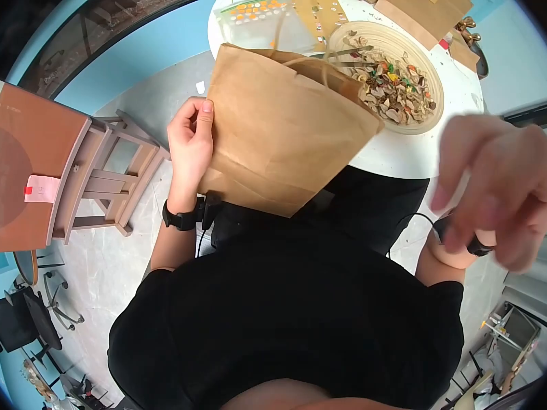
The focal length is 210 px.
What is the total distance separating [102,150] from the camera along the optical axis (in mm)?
883

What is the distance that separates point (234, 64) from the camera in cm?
19.6

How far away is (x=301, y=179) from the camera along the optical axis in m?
0.306

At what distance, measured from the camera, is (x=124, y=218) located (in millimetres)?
939

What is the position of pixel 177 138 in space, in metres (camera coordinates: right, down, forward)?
(-0.125, -0.088, 0.244)

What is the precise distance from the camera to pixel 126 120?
38.36 inches

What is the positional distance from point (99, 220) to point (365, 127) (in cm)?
131.5

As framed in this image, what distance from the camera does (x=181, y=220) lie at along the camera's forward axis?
0.312m

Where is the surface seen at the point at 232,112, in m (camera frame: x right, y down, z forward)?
(-0.054, -0.121, 0.253)

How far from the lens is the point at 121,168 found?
1115 millimetres

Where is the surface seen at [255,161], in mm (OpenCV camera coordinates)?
(-26, -62, 291)

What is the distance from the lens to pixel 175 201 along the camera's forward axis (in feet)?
0.952

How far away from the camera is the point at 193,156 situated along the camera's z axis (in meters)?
0.253

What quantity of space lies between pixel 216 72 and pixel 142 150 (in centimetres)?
86.3

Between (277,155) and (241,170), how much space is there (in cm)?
7.0
